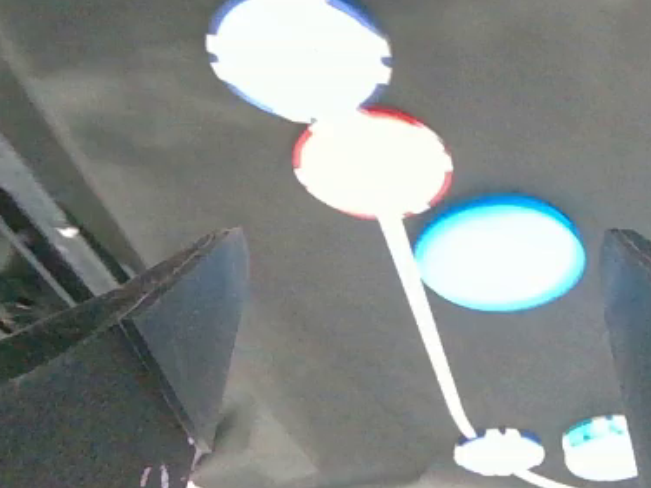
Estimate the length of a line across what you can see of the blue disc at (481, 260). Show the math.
Physical size ≈ 5.1 cm
Opposite edges: (424, 280), (575, 229)
Apparent size = √((575 − 424)² + (280 − 229)²) = 159 px
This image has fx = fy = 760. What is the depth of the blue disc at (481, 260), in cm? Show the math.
Distance = focal length × physical size ÷ apparent size = 760 × 5.1 ÷ 159 = 24.4 cm
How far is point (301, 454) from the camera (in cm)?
31.8
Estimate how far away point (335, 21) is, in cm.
17.4
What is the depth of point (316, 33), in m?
0.176
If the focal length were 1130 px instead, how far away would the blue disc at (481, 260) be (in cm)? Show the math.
Distance = focal length × physical size ÷ apparent size = 1130 × 5.1 ÷ 159 = 36.2 cm
